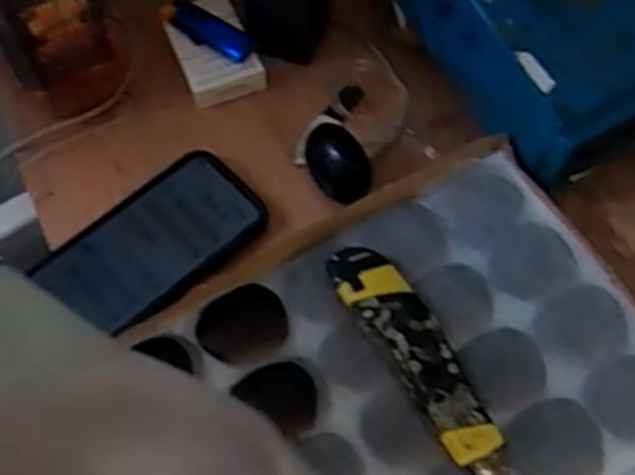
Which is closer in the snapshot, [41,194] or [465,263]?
[465,263]

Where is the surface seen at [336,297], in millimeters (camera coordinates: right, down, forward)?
(12, 38, 476)

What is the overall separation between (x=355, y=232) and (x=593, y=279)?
0.15 metres

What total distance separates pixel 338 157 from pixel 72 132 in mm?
206

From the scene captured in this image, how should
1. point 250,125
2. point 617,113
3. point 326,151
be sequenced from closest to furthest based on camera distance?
point 617,113, point 326,151, point 250,125

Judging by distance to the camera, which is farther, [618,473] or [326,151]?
[326,151]

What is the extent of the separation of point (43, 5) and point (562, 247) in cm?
36.8

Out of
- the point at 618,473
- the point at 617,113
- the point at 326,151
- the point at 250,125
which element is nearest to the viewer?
the point at 618,473

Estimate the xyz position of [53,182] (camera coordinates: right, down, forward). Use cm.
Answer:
(-19.5, -4.1, 56.9)

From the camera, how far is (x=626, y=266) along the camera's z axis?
51.4 centimetres

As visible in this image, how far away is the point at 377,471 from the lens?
1.417ft

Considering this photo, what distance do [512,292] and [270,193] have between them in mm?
188

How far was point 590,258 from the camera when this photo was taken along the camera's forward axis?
0.48 m

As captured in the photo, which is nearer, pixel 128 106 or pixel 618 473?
pixel 618 473

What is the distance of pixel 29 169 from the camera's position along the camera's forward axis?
0.57 m

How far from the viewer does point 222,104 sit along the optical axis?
23.40 inches

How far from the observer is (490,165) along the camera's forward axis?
0.51 m

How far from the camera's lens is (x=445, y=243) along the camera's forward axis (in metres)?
0.49

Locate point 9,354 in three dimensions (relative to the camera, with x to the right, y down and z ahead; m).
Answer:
(-0.093, 0.036, 0.233)

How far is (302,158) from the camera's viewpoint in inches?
22.20

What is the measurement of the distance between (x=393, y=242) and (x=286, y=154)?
12.8 centimetres

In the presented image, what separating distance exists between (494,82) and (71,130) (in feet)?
1.03

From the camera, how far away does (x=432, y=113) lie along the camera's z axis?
1.912 ft
